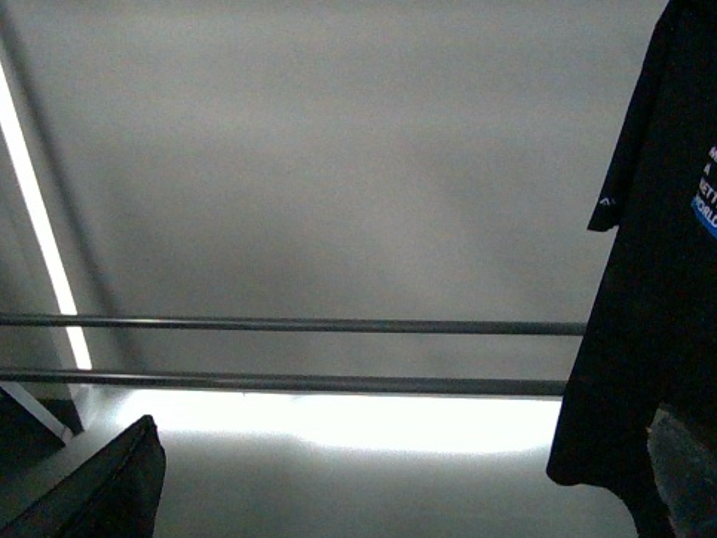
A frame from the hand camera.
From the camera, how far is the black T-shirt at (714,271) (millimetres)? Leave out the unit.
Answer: 659
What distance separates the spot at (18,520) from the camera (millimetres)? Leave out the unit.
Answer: 70
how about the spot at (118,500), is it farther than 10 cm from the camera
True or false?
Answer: False
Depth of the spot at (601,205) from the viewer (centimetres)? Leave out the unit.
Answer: 75.3
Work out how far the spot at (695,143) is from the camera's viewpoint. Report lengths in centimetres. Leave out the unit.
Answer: 66.5
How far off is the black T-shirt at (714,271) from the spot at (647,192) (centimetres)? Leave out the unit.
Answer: 12.4
